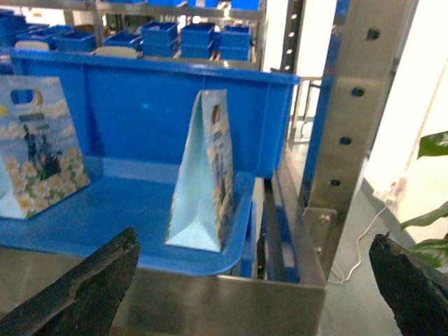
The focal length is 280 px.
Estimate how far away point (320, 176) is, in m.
0.310
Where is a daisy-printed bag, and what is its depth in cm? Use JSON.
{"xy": [38, 147], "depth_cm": 33.4}
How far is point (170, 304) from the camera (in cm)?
22.7
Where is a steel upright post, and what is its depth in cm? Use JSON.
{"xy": [357, 119], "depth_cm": 27.9}
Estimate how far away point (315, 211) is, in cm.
32.9
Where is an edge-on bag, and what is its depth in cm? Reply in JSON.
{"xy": [206, 176], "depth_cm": 27.1}
